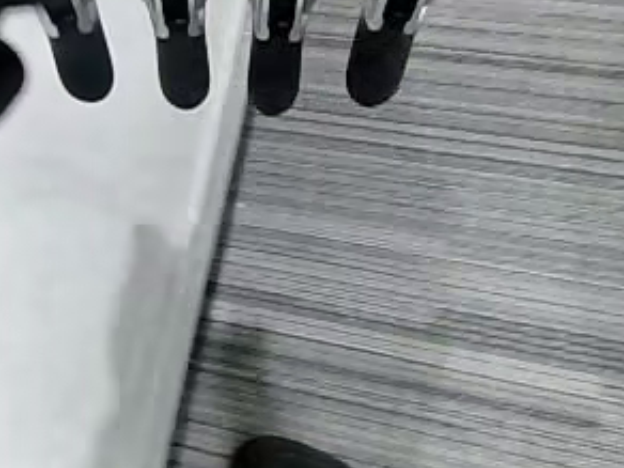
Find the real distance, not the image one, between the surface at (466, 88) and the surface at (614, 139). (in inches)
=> It comes to 5.2 in.
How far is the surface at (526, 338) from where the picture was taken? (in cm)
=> Roughly 58.5 cm from the viewpoint.
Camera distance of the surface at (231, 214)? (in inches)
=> The camera is 24.4 in from the surface at (231, 214).
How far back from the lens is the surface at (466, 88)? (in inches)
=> The depth is 25.4 in.
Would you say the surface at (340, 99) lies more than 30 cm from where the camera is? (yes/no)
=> yes
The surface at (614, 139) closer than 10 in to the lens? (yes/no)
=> no
